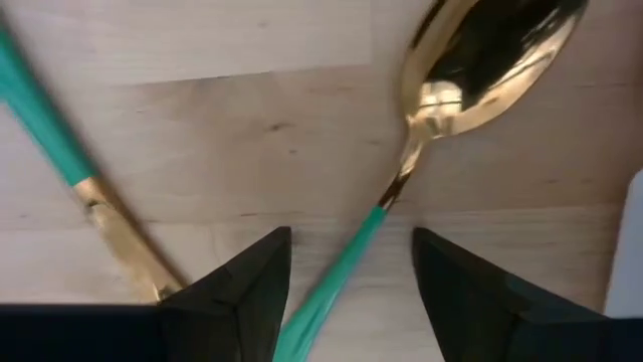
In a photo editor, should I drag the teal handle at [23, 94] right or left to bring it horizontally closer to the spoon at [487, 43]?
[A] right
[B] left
A
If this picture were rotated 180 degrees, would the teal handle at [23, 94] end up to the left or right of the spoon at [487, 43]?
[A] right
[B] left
A
